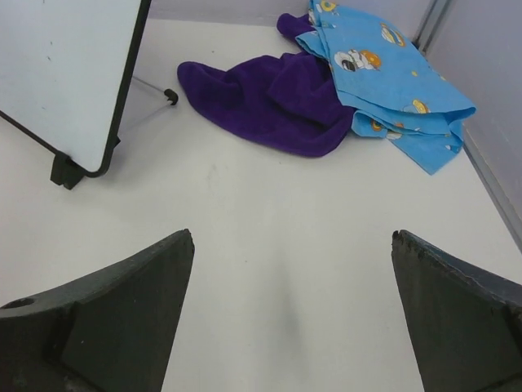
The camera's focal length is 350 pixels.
Looking down the gripper's axis, how far ahead of the tips is the whiteboard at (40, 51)? I need it in meters. -> The whiteboard: 0.219 meters.
From the wrist camera view, is the whiteboard on the gripper's left side? -> Yes
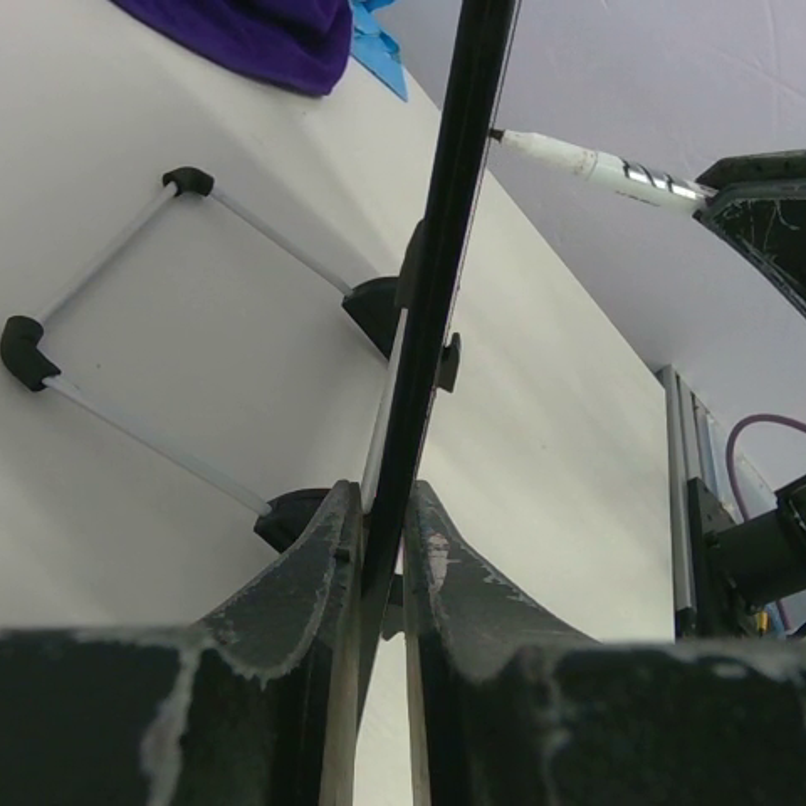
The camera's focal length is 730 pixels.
Looking down the gripper's axis, how far ahead of the tips is the marker? I need it in meters. -> The marker: 0.110 meters.
From the wrist camera view, is the marker on the gripper's left side? -> No
